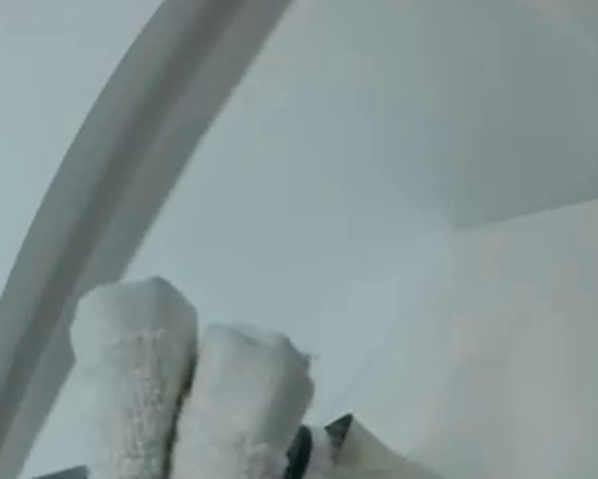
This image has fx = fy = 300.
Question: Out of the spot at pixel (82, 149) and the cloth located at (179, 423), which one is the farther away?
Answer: The spot at pixel (82, 149).

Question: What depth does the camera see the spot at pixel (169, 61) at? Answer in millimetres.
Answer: 607 mm.

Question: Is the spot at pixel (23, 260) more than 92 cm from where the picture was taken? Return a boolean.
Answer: False

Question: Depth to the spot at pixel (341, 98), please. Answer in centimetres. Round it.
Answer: 67 cm.

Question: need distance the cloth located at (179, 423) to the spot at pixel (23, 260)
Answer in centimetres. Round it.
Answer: 59 cm.

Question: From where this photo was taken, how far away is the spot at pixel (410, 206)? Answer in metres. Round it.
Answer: 0.67 m.

